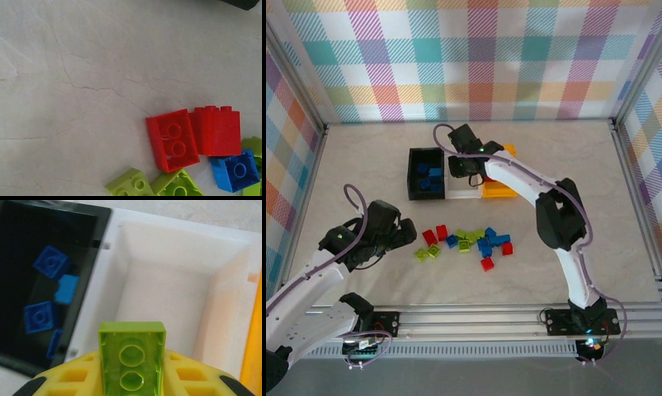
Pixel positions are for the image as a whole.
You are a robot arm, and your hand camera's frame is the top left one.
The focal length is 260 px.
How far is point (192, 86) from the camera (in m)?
0.25
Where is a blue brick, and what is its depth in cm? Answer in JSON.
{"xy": [235, 171], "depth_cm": 23.4}
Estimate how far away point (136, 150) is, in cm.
23.5
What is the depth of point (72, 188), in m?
0.22
